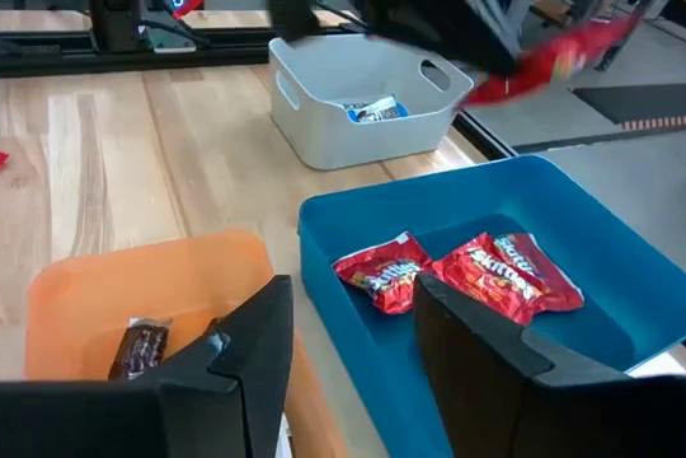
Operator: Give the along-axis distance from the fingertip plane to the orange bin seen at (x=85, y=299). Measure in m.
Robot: To be level with the orange bin seen at (x=85, y=299), the gripper must still advance 0.119 metres.
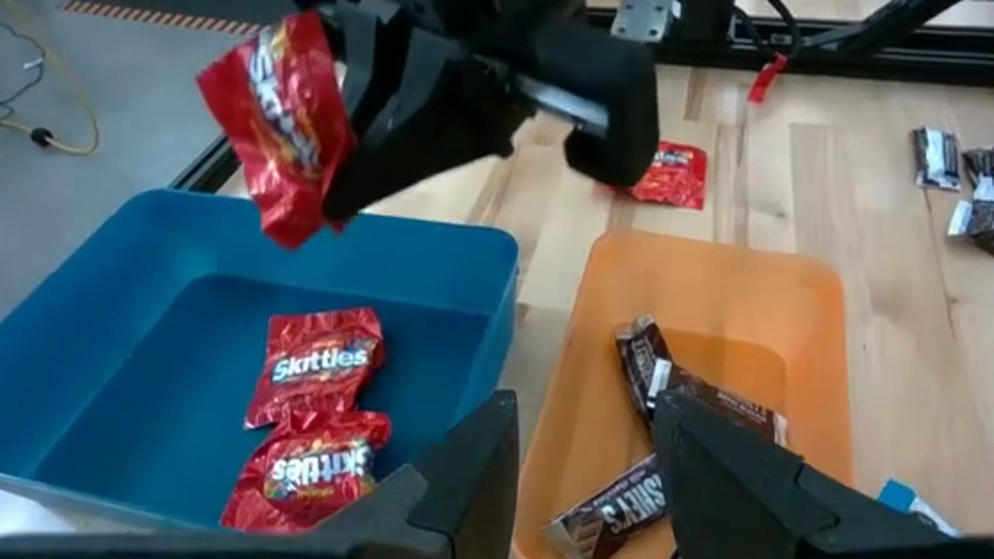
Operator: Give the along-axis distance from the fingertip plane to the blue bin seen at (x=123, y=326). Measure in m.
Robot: To be level with the blue bin seen at (x=123, y=326), the gripper must still advance 0.237 metres.
